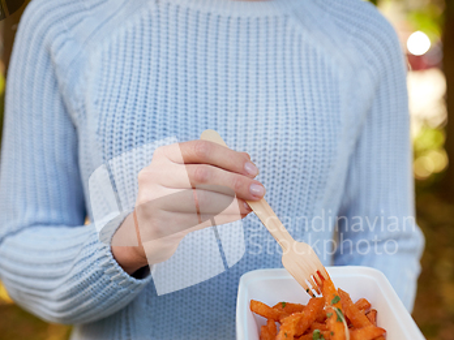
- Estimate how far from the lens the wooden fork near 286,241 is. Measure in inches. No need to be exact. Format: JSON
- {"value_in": 26}
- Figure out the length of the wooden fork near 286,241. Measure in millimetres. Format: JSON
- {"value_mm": 163}
